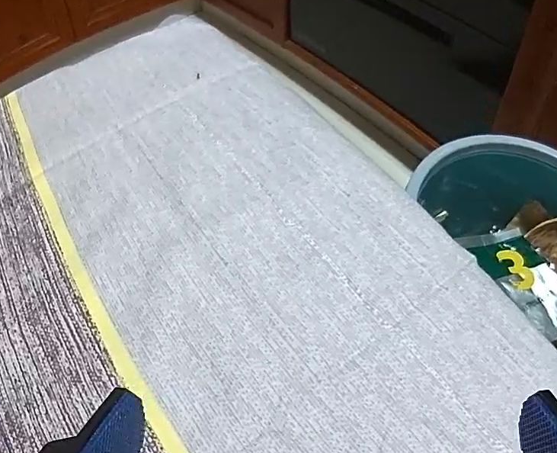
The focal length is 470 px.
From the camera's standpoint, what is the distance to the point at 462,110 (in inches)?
30.66

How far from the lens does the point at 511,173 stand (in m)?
0.426

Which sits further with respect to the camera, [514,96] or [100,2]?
[100,2]

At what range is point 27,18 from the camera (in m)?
1.128

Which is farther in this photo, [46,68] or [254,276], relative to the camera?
[46,68]

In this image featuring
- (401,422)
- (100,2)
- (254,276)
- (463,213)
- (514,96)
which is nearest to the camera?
(401,422)

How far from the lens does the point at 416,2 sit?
0.729 meters

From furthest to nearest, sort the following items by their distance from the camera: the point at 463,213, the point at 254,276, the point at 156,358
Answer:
the point at 463,213
the point at 254,276
the point at 156,358

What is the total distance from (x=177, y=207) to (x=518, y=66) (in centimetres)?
58.4

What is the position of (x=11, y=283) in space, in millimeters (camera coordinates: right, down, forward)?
(-178, 33, 272)

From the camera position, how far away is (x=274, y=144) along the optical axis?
33.2 centimetres

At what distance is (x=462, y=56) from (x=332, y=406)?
68.3cm

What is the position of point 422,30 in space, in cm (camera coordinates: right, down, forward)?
(24.7, -35.5, 75.5)

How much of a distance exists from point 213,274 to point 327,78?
2.951 ft

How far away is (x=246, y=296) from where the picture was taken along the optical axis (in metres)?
0.258

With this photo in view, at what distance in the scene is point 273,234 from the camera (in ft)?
0.933

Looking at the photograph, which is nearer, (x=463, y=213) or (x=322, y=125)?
(x=322, y=125)

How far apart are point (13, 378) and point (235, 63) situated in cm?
31.1

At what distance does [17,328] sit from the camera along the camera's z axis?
0.250 m

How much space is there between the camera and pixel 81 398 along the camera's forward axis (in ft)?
0.734

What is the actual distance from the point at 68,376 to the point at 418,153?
884 millimetres

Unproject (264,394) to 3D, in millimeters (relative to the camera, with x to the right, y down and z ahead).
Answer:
(-8, 83, 221)

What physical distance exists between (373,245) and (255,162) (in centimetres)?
10.3
